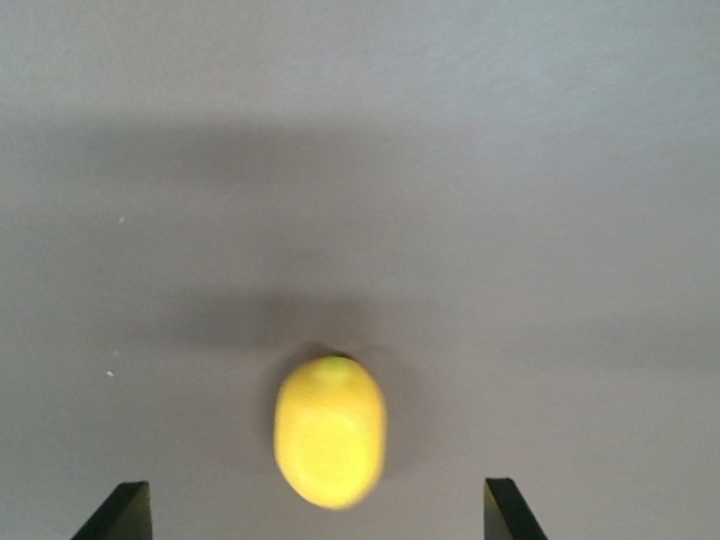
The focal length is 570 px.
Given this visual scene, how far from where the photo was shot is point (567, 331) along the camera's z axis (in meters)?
0.33

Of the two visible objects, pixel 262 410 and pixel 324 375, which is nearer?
pixel 324 375

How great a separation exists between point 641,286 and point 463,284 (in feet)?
0.33

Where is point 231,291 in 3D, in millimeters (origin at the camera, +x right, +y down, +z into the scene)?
(-74, 13, 328)

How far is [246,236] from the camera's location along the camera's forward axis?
0.32m

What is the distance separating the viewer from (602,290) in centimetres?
32.0

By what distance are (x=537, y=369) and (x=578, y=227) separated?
87 mm

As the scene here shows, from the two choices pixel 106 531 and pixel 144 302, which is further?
pixel 144 302

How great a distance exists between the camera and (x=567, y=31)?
0.926ft

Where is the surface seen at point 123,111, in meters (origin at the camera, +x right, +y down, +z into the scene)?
(-0.126, -0.084, 0.301)

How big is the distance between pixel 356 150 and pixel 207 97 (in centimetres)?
8.3

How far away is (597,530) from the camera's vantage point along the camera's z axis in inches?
14.41

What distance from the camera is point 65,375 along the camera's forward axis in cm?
34.7

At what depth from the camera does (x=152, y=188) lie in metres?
0.31

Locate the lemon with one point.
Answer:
(331, 430)

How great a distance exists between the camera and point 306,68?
29.2 centimetres

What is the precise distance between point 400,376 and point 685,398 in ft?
0.56

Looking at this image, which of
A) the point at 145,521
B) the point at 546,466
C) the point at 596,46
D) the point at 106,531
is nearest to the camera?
the point at 106,531
